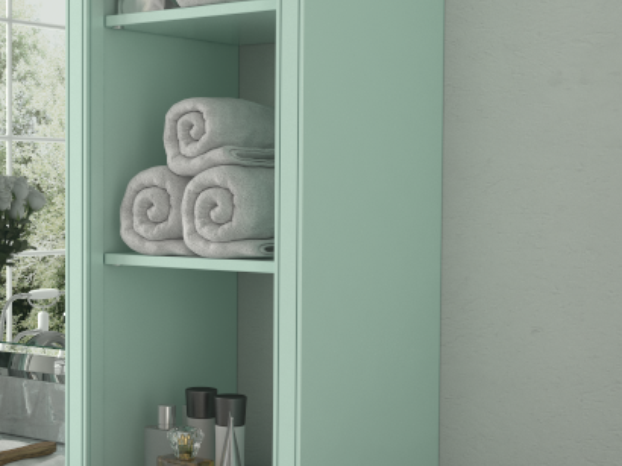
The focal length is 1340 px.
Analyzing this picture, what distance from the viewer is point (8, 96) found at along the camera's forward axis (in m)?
3.02

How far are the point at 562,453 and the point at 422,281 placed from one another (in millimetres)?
367

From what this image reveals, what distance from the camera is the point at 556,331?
230cm

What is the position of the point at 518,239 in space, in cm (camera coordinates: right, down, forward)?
(35, 1, 234)

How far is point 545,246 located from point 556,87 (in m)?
0.27

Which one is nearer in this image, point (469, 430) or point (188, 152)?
point (188, 152)

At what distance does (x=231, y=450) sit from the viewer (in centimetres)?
218

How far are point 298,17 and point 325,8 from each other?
2.5 inches

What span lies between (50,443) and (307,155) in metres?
0.95

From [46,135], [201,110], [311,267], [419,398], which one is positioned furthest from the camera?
[46,135]

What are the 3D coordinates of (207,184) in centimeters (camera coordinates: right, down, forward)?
(-17, -8, 220)

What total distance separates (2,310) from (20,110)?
1.52ft

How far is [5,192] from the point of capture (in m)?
3.03

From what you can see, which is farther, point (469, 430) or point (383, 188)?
point (469, 430)

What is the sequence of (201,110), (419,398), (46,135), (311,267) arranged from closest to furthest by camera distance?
(311,267) < (201,110) < (419,398) < (46,135)

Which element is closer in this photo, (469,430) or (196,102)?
(196,102)

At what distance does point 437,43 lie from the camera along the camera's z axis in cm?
239

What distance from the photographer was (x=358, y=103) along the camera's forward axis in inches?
85.7

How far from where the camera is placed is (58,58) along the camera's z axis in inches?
115

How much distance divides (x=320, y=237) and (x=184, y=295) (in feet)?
1.69

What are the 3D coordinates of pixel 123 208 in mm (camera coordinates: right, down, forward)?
(-323, -42, 2301)

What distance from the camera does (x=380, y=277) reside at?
2.25 metres

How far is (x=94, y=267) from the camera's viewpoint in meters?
2.32
